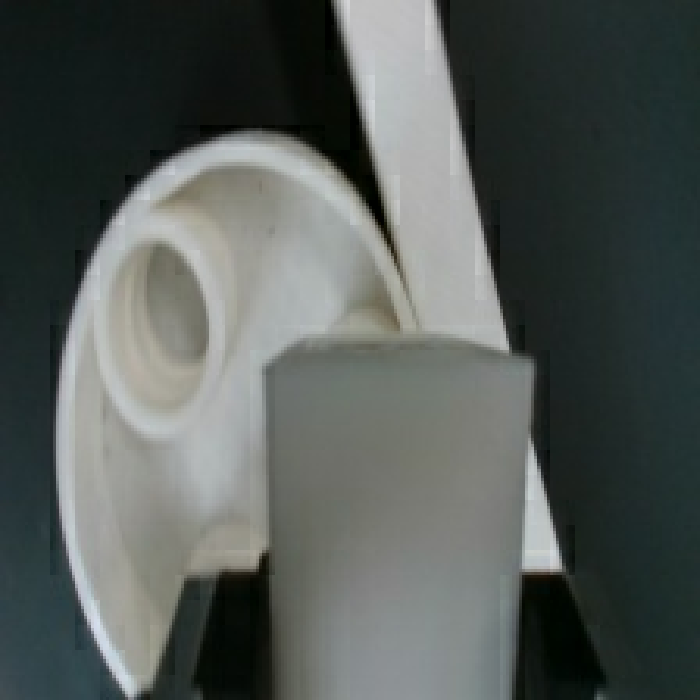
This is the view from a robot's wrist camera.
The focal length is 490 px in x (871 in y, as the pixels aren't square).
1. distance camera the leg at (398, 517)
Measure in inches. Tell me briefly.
2.9 inches.
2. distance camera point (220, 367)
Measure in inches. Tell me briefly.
5.4 inches.
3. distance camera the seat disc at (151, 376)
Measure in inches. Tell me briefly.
5.7 inches.
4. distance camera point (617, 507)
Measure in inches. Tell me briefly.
6.8 inches.
